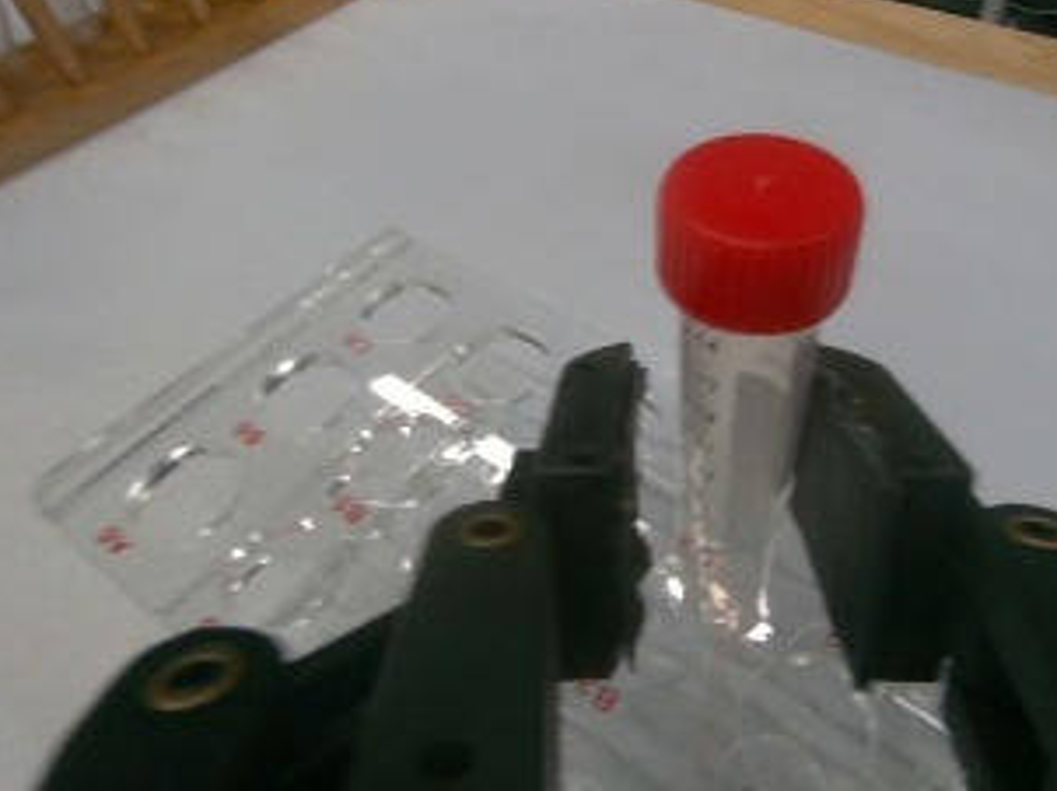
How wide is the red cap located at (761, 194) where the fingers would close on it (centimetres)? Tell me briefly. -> The width of the red cap located at (761, 194) is 1.6 centimetres.
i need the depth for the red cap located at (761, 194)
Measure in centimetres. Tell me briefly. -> Along the camera's viewing axis, the red cap located at (761, 194) is 6.2 centimetres out.
